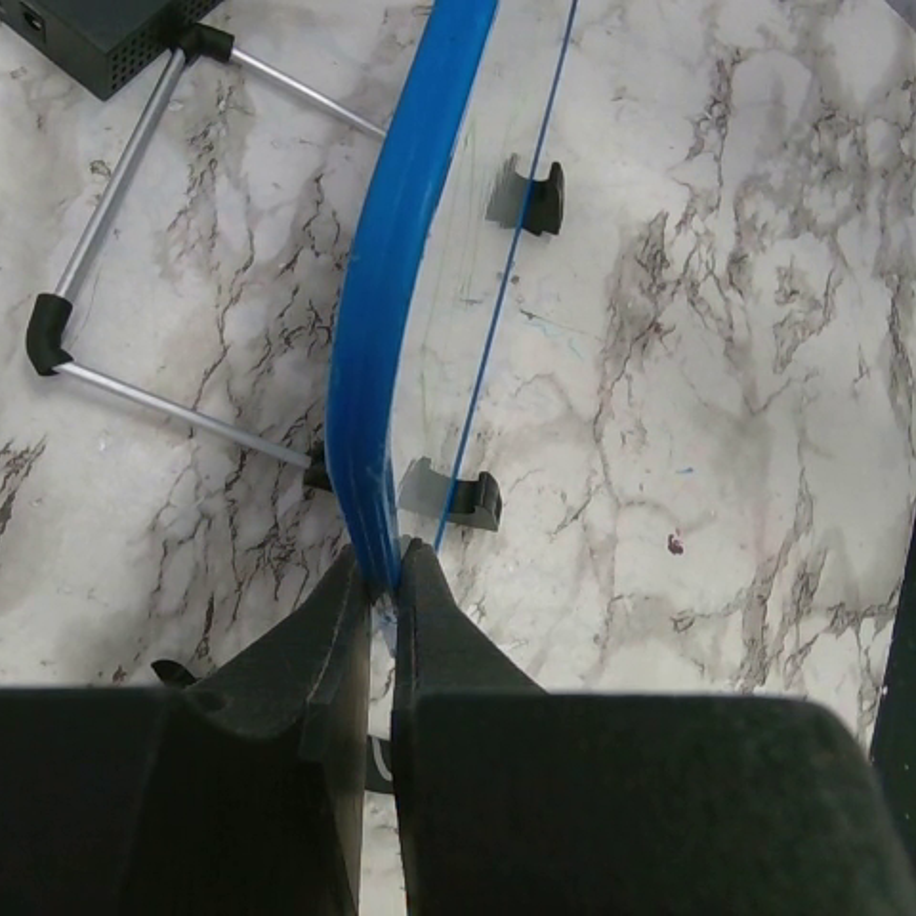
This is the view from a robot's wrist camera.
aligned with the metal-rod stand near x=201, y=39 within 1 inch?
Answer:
no
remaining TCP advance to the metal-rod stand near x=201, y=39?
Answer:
9 inches
